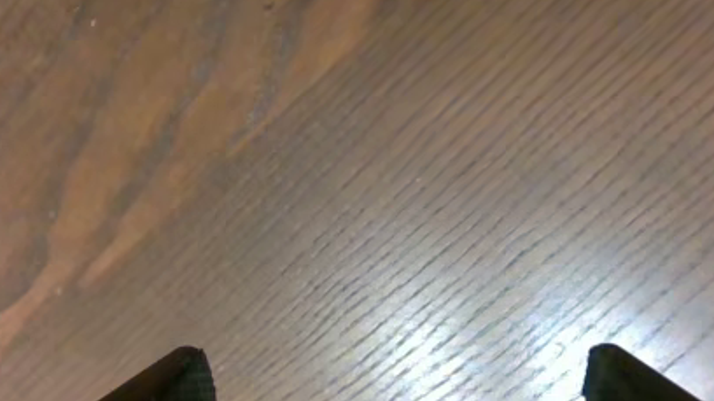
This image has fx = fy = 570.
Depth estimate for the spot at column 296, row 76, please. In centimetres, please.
Roughly 18.0 centimetres from the viewpoint.
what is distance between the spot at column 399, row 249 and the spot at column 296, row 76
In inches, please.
It's about 2.6 inches.
